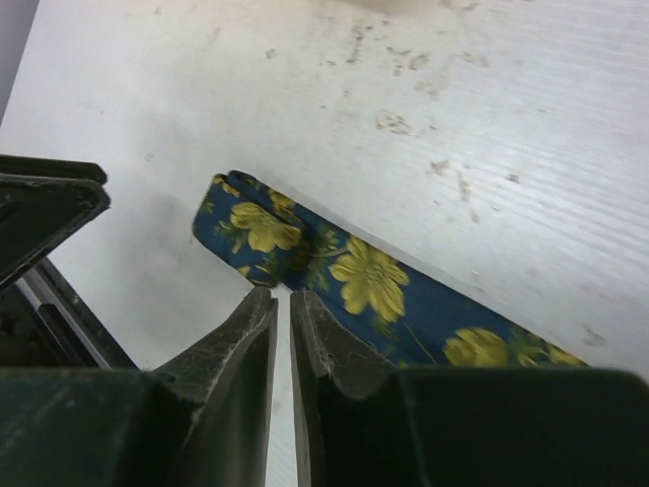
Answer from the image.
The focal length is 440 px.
What's the distance from my viewpoint to point (529, 299) (centimeters)? Roughly is fine. Spell it out.
Nineteen centimetres

Give me the range from the camera to point (339, 372). [centimeters] Roughly is fine. Spell it out.
Eight centimetres

From where this photo was taken, how far away is point (471, 176) (centimeters)? Roughly is fine. Spell it out.
Twenty-one centimetres

Straight-line distance, point (339, 372) to point (593, 38) (centimeters)? Roughly is fine. Spell it out.
Nineteen centimetres

Is point (352, 292) more than 45 centimetres from where the picture was taken? Return a boolean.
False

Let me know the depth of point (61, 250). [centimeters] Roughly is fine. Spell it out.
Thirty-nine centimetres

